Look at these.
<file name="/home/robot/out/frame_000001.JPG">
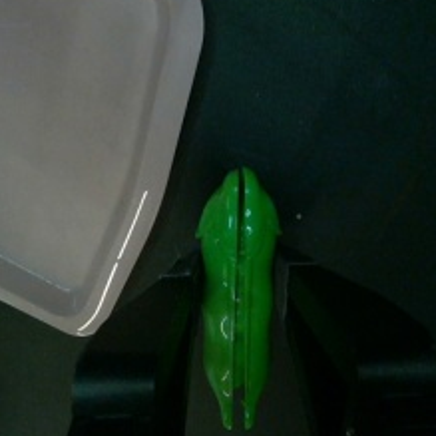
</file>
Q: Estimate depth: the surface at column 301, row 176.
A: Approximately 12.3cm.
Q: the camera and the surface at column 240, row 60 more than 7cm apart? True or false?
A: True.
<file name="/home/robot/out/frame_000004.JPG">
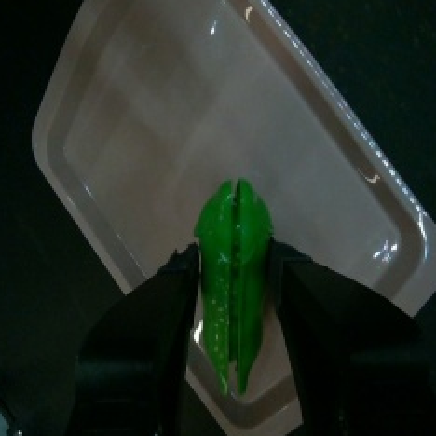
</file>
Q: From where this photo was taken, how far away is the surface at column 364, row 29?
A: Approximately 14.3cm.
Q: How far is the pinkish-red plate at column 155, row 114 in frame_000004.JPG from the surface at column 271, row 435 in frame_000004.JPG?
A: Approximately 16.4cm.
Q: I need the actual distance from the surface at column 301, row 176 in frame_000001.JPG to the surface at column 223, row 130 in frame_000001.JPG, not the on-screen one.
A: Approximately 3.3cm.
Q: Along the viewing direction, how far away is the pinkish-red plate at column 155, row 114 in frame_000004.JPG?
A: Approximately 18.1cm.
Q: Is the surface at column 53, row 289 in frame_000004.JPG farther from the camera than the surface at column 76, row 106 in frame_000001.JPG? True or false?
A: True.
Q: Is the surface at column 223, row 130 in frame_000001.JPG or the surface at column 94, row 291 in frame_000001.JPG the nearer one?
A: The surface at column 223, row 130 in frame_000001.JPG.
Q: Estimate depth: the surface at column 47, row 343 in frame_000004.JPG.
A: Approximately 24.0cm.
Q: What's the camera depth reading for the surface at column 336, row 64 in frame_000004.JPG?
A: Approximately 14.8cm.
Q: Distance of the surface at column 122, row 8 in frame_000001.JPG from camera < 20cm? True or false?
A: True.
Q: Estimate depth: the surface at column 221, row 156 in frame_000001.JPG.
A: Approximately 12.2cm.
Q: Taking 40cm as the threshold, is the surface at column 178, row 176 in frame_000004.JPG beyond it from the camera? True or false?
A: False.
